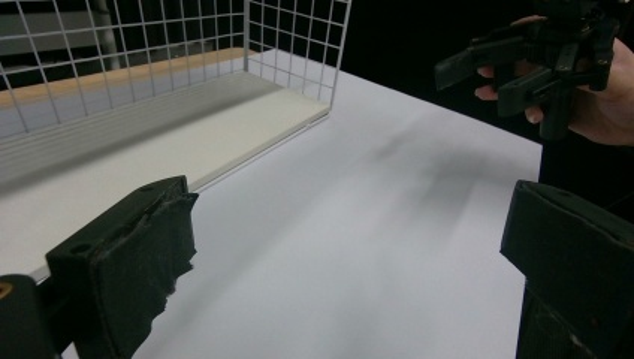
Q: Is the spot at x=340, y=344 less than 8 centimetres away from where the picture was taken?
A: no
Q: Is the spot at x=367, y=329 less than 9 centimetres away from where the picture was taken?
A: no
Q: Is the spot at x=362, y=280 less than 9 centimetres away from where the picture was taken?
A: no
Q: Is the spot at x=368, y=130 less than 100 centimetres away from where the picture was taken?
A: yes
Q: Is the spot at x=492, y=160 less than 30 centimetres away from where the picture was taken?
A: no
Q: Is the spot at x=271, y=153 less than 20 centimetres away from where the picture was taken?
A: no
